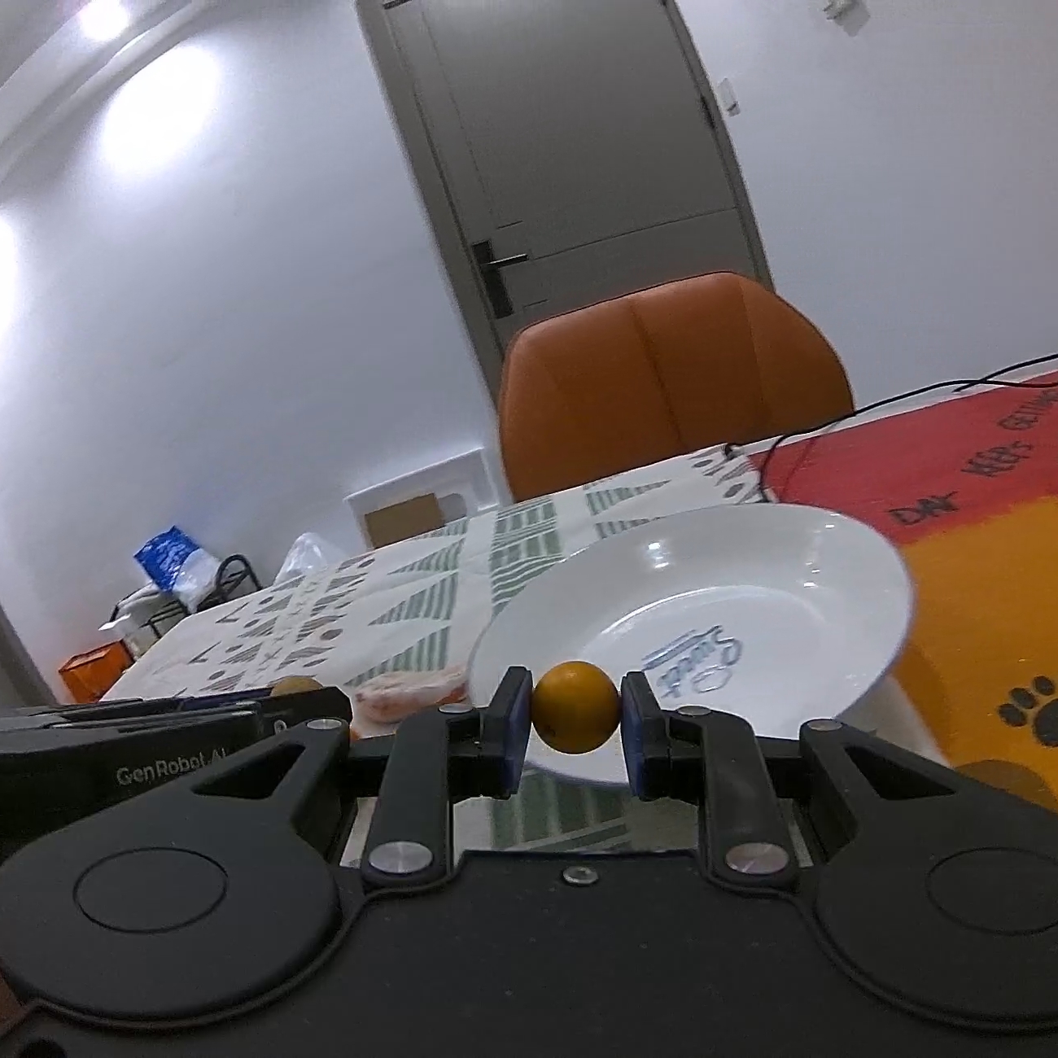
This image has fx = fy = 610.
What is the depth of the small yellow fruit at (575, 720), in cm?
13.1
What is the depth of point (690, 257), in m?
1.608
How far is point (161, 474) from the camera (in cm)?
177.1
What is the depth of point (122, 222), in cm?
141.4
